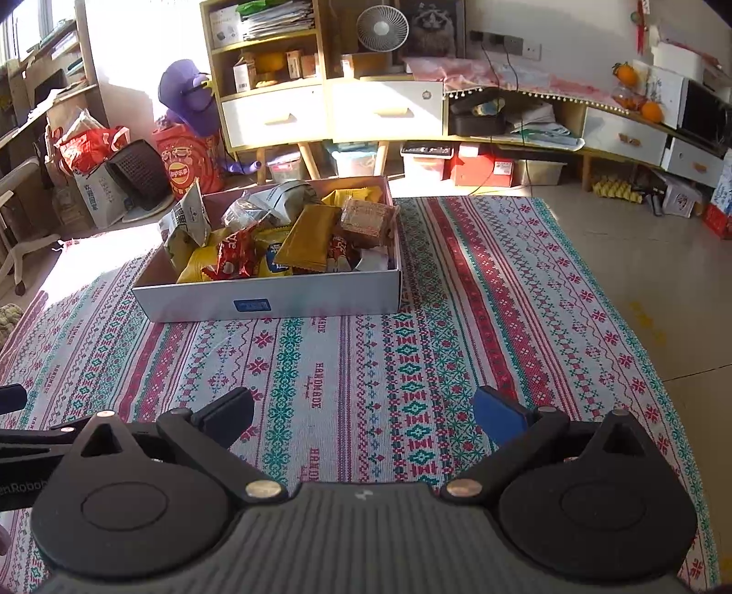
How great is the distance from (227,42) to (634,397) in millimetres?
1276

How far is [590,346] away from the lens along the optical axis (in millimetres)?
236

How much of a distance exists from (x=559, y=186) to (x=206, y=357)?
4.517 feet

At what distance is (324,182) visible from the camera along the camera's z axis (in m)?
0.386

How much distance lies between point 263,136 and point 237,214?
2.913 feet

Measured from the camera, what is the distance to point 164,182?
1222 mm

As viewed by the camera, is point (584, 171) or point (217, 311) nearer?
point (217, 311)

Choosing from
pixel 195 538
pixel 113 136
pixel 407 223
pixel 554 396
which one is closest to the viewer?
pixel 195 538

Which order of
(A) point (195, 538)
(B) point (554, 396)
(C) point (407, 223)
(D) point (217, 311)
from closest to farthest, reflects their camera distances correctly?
(A) point (195, 538)
(B) point (554, 396)
(D) point (217, 311)
(C) point (407, 223)

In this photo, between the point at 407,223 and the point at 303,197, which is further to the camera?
the point at 407,223

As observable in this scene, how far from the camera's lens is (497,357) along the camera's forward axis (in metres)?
0.238

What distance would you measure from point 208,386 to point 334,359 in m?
0.098

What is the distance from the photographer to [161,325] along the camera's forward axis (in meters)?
0.292

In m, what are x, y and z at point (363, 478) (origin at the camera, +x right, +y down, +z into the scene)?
(0.000, 0.098, 0.182)

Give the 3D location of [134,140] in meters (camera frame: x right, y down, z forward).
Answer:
(-1.017, -0.754, 1.122)

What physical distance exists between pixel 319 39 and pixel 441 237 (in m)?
0.879

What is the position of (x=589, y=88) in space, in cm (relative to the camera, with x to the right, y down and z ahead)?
(82.0, -80.5, 82.8)

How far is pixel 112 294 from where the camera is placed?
330 millimetres

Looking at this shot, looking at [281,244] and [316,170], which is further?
[316,170]

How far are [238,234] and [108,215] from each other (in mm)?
1399

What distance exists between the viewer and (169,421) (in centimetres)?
7.6

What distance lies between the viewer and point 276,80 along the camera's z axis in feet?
3.147

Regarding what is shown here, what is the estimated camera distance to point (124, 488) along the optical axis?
46 millimetres
